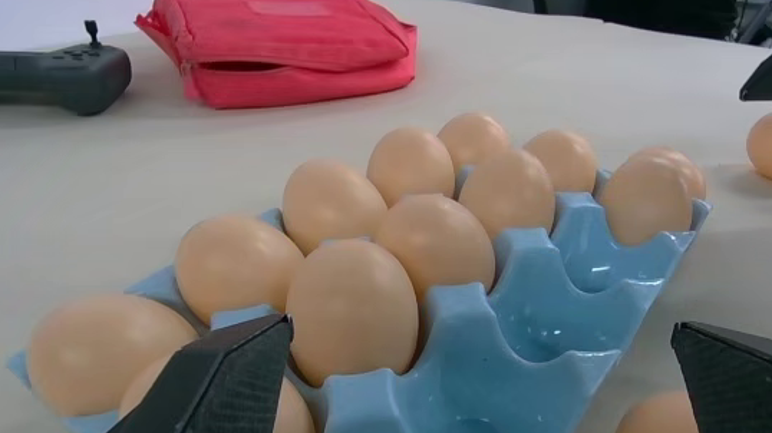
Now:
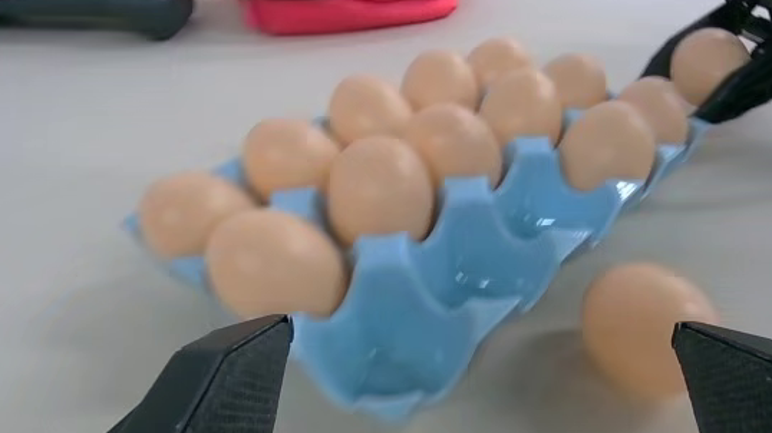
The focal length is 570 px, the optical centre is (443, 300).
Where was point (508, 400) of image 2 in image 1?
out of view
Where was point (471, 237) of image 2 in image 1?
[469, 361]
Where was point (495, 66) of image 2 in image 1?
[471, 145]
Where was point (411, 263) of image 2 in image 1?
[399, 408]
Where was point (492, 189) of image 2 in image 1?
[488, 296]
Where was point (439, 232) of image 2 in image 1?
[430, 358]
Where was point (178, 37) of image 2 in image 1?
[111, 112]
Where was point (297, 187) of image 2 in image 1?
[247, 305]
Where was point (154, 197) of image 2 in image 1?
[54, 330]
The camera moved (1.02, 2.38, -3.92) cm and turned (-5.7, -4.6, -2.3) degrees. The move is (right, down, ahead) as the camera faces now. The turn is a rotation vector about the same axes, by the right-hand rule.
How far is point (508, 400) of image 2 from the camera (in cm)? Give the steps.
In image 1: out of view, so can't triangulate
Depth ≈ 17.5 cm
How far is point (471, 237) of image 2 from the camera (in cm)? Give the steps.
In image 1: (469, 361)
Lens distortion: small
Corrected for the turn = (469, 361) rotated by (5.7, 4.6, 2.3) degrees = (514, 306)
Parallax in y = 306 - 237 = 69 px
Pixels from centre = 306 - 300 = 6 px
Depth = (focal length × move down - pixels from centre × move ahead) / parallax = (570 × 2.38 - 6 × (-3.92)) / 69 = (1356.6 - (-23.52)) / 69 = 1380.12 / 69 = 20.0 cm
